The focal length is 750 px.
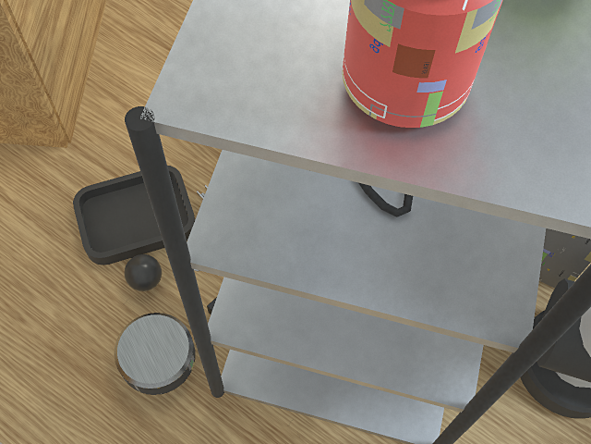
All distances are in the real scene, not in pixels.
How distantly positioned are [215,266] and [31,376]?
1.361 ft

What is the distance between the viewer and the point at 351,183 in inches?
21.64

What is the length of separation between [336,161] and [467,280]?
19.5 centimetres

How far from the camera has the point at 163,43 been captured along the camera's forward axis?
1.050 meters

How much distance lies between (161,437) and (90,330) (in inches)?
5.88

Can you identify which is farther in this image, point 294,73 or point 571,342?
point 571,342

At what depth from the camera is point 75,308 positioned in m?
0.866

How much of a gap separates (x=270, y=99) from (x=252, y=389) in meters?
0.502

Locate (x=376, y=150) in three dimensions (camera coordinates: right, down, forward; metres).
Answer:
(0.039, -0.035, 0.365)

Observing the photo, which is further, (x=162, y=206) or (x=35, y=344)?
(x=35, y=344)

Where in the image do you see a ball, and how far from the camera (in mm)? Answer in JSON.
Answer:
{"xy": [142, 273], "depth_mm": 844}

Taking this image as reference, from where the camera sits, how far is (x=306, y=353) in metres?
0.662

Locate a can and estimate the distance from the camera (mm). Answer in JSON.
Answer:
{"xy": [155, 353], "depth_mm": 806}

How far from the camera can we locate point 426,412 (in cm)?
80.7

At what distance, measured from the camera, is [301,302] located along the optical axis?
685mm

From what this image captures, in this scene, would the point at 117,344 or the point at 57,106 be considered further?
the point at 57,106

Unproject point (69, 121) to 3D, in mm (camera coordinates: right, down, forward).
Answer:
(-289, -128, 960)

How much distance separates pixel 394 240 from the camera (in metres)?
0.529

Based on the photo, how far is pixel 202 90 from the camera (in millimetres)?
380
